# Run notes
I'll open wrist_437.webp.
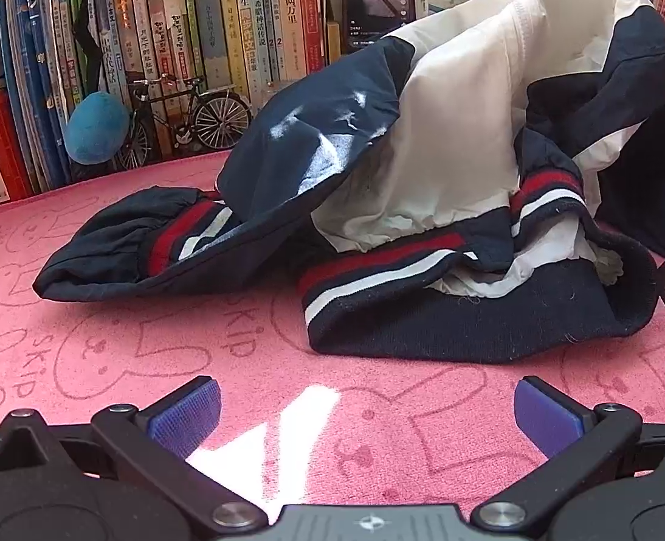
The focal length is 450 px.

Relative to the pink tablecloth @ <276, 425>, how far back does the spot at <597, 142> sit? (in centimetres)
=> About 7.4 cm.
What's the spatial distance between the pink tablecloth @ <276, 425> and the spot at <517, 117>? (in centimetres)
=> 26.1 cm or so.
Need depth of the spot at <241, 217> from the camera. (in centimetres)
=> 30.0 cm.
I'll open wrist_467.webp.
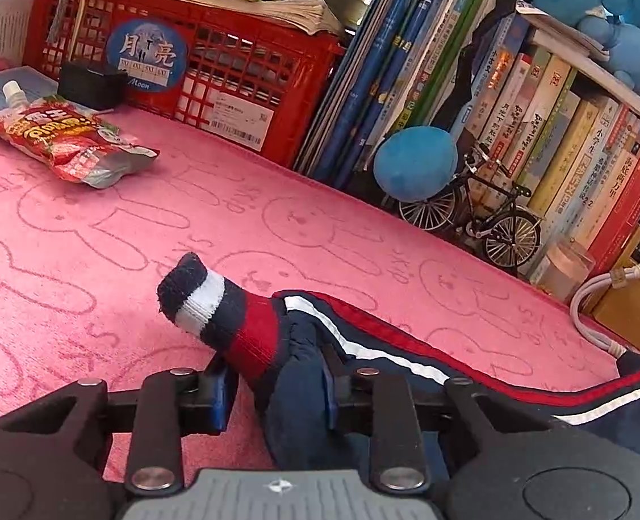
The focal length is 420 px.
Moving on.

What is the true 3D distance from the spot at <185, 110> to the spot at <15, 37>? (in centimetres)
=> ~25.9 cm
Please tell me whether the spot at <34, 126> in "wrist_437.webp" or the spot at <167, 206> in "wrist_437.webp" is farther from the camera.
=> The spot at <34, 126> in "wrist_437.webp" is further away.
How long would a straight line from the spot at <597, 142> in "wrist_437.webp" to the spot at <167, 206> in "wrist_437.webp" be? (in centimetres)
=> Around 30.9 cm, point to point.
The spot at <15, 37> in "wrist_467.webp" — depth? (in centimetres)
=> Approximately 35.8 cm.
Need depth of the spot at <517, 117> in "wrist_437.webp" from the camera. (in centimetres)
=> I'd estimate 29.6 cm.
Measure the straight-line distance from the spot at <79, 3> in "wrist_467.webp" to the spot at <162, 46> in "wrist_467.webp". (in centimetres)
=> roughly 10.6 cm
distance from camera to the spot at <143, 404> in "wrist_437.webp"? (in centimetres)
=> Maybe 20.9 cm.
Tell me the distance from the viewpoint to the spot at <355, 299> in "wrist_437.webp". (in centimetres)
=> It's 23.3 cm away.
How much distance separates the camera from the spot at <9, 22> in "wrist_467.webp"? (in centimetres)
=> Estimated at 33.5 cm.
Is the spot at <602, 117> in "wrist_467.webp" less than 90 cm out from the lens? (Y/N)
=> Y
